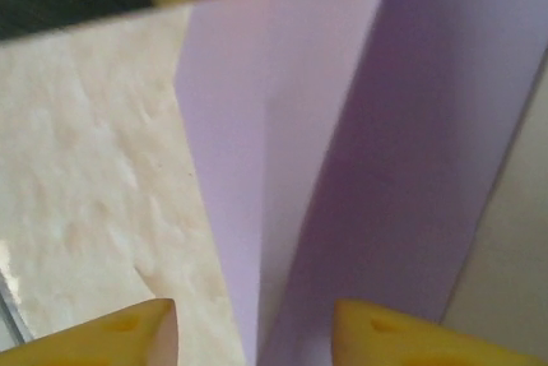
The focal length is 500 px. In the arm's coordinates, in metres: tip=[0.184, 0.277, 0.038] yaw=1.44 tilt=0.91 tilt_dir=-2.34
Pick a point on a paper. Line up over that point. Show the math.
Paper: pixel (456, 15)
Spot straight below the gripper: (344, 295)
Gap right in the image ≈ 0.027 m
Gap up in the image ≈ 0.058 m
Image right, in the arm's axes = (cos(yaw), sin(yaw)) = (cos(1.44), sin(1.44)) = (0.130, 0.991)
Image up, in the arm's axes = (-sin(yaw), cos(yaw)) = (-0.991, 0.130)
Move = gap right × image right + gap up × image up = 0.027 × (0.130, 0.991) + 0.058 × (-0.991, 0.130) = (-0.054, 0.034) m
New position = tip + move = (0.184, 0.277) + (-0.054, 0.034) = (0.130, 0.311) m
Length of the move = √((-0.054)² + 0.034²) = 0.064 m
Lined up before moving (within 0.02 m)? 0.064 ≥ 0.02, so no
